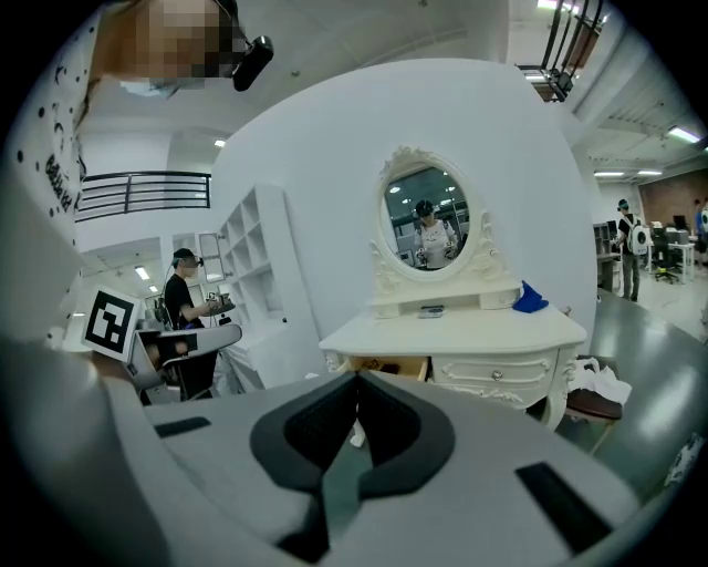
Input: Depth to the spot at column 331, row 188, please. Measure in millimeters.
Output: 1023
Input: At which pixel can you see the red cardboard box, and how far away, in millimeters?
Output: No red cardboard box visible.
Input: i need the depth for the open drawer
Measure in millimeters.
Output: 625
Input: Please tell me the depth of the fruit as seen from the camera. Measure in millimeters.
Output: Can't see any fruit.
